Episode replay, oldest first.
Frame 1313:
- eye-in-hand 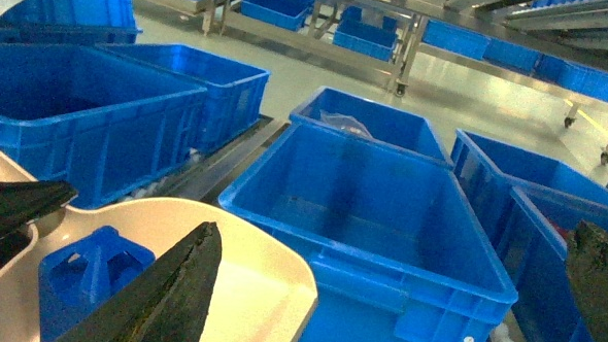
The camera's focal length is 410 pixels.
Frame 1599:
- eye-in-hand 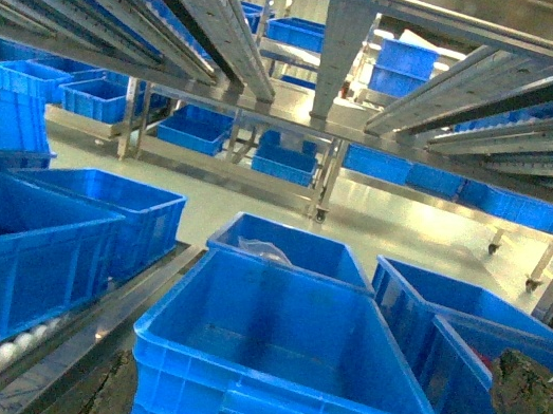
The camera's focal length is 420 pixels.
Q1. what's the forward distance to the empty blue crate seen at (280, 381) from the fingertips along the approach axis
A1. approximately 20.6cm

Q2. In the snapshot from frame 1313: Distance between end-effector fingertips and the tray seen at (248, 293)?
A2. approximately 24.6cm

